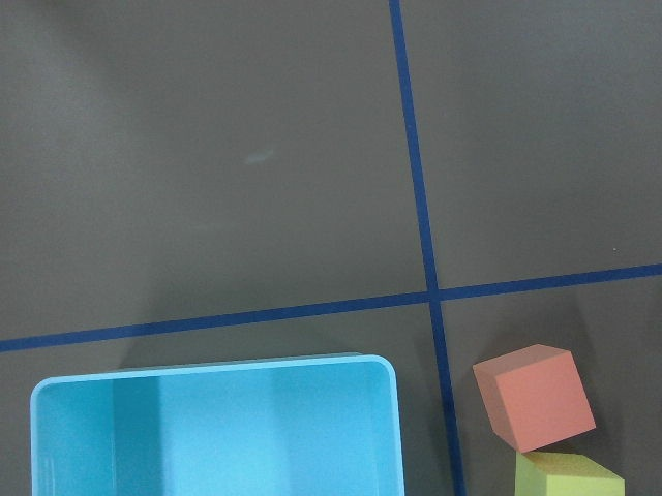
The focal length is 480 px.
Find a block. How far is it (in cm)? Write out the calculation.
Location: (532, 390)
Opposite edges: (519, 351), (550, 444)
Size in the image = √((550 - 519)² + (444 - 351)²) = 98 px
Actual size ≈ 7.6 cm
Depth = focal length · actual size / size in the image = 480 · 7.6 / 98 = 37.2 cm
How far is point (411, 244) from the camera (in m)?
0.431
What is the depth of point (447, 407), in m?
0.418
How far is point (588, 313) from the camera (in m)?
0.428
